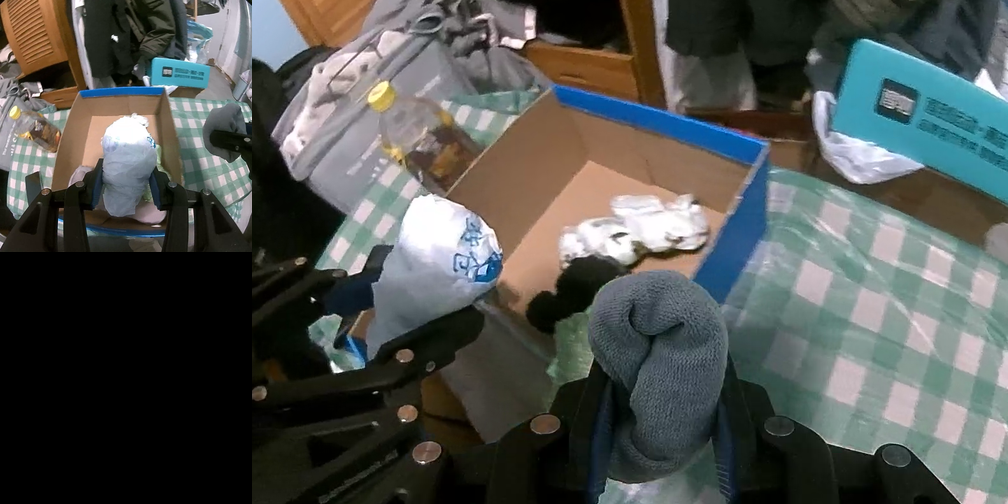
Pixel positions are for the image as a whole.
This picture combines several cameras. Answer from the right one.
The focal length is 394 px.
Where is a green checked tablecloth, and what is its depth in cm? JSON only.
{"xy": [903, 351], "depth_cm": 29.3}
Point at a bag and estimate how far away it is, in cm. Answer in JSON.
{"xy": [437, 262], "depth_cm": 13.9}
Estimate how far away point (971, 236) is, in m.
0.509
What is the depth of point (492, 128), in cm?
49.1
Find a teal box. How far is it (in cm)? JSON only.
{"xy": [947, 129], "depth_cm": 38.5}
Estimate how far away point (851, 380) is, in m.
0.289
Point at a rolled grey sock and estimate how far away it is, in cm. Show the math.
Location: (661, 351)
Endpoints: (608, 381), (724, 377)
Size in pixels = √((724 − 608)² + (381 − 377)²) = 116 px
True size ≈ 3.0 cm
Depth = focal length × true size / size in pixels = 394 × 3.0 / 116 = 10.2 cm
